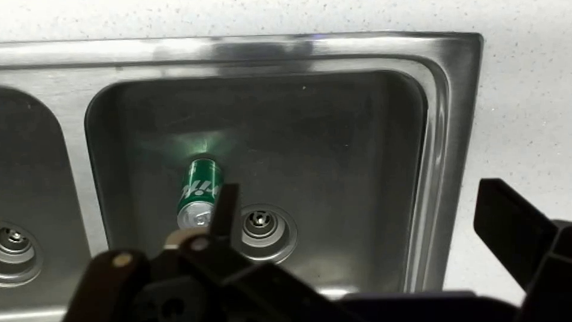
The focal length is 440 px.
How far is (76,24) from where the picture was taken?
15.61 inches

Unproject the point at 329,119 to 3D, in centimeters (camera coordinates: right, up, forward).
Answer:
(5.8, 5.6, 59.7)

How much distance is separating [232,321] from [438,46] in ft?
1.34

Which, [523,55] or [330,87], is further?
[330,87]

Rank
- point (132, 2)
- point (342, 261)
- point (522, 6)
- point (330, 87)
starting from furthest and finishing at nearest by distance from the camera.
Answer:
point (342, 261)
point (330, 87)
point (522, 6)
point (132, 2)

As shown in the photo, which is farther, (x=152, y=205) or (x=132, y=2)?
(x=152, y=205)

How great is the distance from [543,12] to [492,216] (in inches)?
15.26

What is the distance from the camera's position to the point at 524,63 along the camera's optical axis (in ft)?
1.52

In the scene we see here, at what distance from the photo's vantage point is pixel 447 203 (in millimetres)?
514

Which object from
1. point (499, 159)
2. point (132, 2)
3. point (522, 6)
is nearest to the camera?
point (132, 2)

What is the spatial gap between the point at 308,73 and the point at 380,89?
0.15m

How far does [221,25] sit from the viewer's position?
41.3 centimetres

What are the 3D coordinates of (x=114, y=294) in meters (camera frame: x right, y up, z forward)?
(-0.037, -0.029, 0.095)

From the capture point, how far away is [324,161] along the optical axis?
62.5cm

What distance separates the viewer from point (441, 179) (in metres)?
0.50

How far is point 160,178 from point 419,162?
34.5 cm

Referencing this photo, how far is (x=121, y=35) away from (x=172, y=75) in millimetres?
60

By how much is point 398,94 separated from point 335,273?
328mm

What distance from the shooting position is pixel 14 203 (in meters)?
0.60

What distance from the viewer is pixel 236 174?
62.2cm

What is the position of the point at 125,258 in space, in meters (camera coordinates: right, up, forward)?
(-0.039, -0.024, 0.107)

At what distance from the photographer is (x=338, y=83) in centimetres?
57.3

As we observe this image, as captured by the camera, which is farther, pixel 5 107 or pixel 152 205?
pixel 152 205
